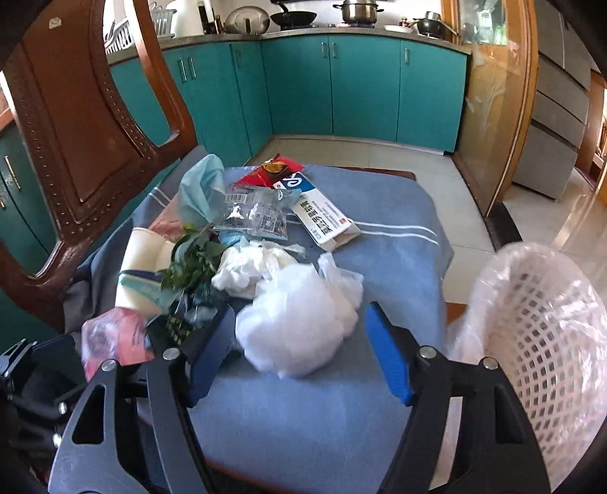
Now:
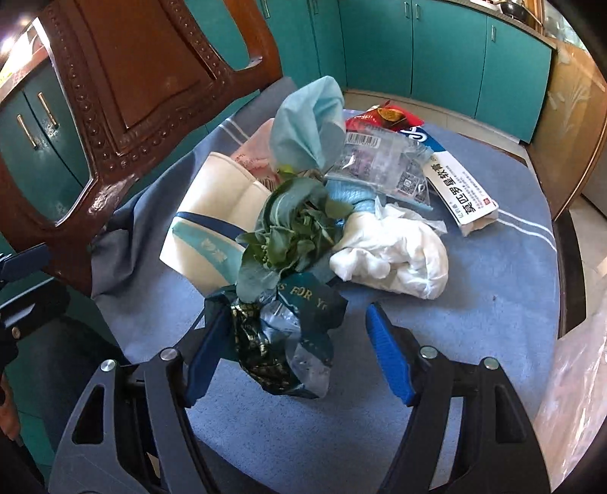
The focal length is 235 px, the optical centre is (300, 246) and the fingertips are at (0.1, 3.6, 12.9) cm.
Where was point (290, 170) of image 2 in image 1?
[190, 226]
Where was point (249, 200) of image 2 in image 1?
[164, 255]
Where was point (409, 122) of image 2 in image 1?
[290, 170]
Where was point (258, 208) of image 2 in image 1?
[169, 257]
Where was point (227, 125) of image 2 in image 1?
[155, 193]
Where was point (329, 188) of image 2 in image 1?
[220, 236]
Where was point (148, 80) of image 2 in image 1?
[94, 161]
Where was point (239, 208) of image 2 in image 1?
[159, 261]
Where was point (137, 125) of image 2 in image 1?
[88, 199]
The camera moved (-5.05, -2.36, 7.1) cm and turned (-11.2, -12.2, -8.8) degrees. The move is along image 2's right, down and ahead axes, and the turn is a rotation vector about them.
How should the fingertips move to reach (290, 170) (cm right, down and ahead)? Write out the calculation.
Same point in image 1: (190, 226)
Lens distortion: too large to triangulate
Estimated depth ~ 16.9 cm
Right of the camera ~ -0.8 cm
Down from the camera ~ -5.7 cm
From the fingertips = (right, down, depth) - fingertips = (-0.8, -5.7, 16.9) - (0.1, 3.6, 12.9) = (-0.9, -9.3, 4.0) cm
Would closing now pinch that exact spot? no
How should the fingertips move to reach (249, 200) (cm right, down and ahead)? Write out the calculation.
Same point in image 1: (164, 255)
Lens distortion: too large to triangulate
Estimated depth ~ 15.6 cm
Right of the camera ~ -3.6 cm
Down from the camera ~ -3.2 cm
From the fingertips = (right, down, depth) - fingertips = (-3.6, -3.2, 15.6) - (0.1, 3.6, 12.9) = (-3.7, -6.8, 2.7) cm
Would closing now pinch that exact spot? no
